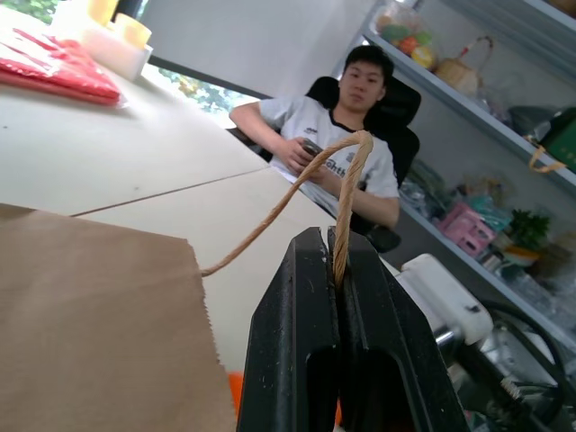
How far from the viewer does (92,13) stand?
1.965 feet

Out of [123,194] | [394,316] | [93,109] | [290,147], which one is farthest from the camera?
[290,147]

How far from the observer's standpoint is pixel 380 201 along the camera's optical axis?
111.7 cm

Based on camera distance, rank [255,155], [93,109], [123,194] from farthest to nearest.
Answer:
[255,155] > [93,109] > [123,194]

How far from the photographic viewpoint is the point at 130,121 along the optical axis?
53.1cm

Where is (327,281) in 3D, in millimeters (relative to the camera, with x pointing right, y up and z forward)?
(8, -13, 70)

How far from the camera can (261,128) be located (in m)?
1.120

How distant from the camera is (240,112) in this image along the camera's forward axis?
45.27 inches

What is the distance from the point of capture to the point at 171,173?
474 mm

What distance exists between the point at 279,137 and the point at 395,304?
1077 millimetres

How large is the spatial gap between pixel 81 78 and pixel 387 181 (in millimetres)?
911

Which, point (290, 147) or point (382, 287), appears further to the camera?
point (290, 147)

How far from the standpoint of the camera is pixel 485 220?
4.480 feet

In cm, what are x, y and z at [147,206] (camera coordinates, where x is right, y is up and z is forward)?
(-15.3, 1.0, 38.3)

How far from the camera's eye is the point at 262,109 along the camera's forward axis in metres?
1.195

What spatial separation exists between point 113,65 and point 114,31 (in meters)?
0.057

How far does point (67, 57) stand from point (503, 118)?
53.81 inches

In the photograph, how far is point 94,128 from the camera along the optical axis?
0.451 meters

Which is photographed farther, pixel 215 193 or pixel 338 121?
pixel 338 121

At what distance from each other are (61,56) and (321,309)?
57.9cm

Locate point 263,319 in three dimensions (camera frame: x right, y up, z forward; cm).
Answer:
(-0.5, -1.9, 6.5)

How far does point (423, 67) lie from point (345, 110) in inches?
16.07
